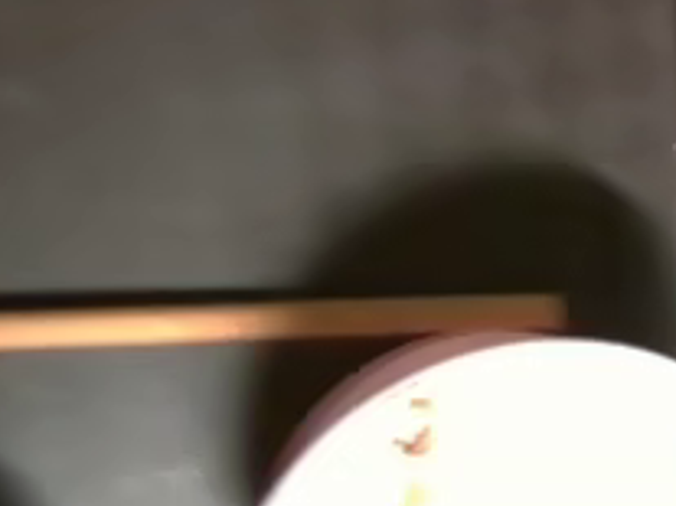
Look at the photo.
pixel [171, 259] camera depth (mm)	228
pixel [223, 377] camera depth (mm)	234
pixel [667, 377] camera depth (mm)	196
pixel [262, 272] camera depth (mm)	231
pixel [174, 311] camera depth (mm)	228
